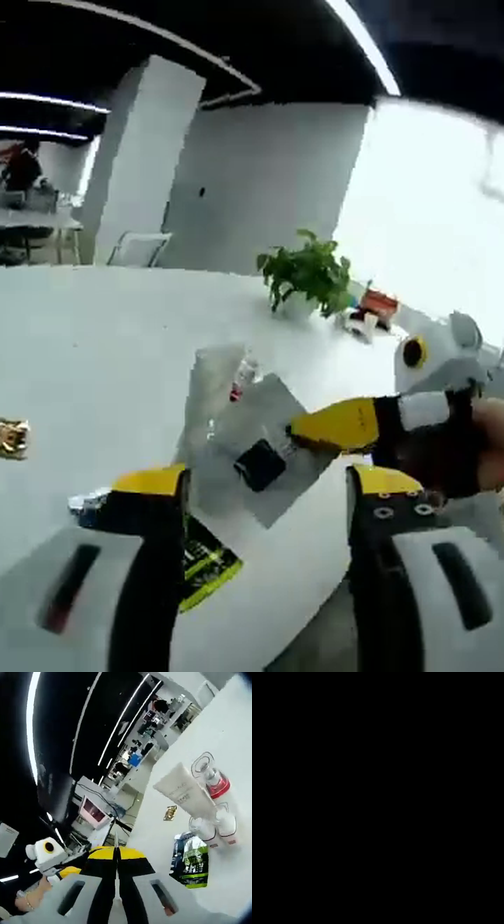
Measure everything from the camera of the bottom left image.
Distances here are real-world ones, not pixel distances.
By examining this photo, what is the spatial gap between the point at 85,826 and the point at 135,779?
366.4 cm

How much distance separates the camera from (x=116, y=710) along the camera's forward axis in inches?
133.21

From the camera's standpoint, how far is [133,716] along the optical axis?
462.5cm

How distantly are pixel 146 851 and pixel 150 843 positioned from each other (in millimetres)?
35

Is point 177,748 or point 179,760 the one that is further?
point 177,748

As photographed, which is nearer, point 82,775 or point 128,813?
point 128,813

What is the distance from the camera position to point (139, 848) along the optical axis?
460 mm

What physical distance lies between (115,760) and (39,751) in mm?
4166

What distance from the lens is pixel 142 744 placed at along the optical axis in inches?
202.77

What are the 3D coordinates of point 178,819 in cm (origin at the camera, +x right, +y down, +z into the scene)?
(18.1, 7.2, 34.8)

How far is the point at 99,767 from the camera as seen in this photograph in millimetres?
5535

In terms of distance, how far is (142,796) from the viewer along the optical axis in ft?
11.643

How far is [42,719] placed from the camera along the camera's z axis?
51.59 inches

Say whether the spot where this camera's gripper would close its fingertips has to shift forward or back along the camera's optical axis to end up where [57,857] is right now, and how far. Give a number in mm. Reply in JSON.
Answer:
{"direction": "forward", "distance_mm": 54}

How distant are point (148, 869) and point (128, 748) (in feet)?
19.450

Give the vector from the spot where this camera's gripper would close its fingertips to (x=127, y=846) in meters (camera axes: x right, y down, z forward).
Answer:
(0.010, 0.216, 0.460)

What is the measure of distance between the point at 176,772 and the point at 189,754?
1.665 ft

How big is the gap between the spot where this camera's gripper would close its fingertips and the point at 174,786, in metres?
0.103

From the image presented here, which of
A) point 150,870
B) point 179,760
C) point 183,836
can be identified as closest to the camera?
point 150,870

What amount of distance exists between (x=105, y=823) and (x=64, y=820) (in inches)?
15.36

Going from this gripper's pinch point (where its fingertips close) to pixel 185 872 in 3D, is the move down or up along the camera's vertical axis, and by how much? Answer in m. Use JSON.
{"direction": "down", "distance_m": 0.115}

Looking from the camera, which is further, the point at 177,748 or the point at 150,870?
the point at 177,748

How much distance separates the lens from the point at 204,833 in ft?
0.401

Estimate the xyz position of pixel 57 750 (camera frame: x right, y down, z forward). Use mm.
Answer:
(-1826, -1303, 2386)

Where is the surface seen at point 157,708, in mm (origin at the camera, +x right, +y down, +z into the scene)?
(1287, -3424, 3112)

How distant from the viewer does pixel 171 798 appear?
0.165 metres

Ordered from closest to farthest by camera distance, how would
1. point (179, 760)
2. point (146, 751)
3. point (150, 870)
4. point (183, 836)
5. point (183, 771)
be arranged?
point (150, 870), point (183, 771), point (183, 836), point (179, 760), point (146, 751)
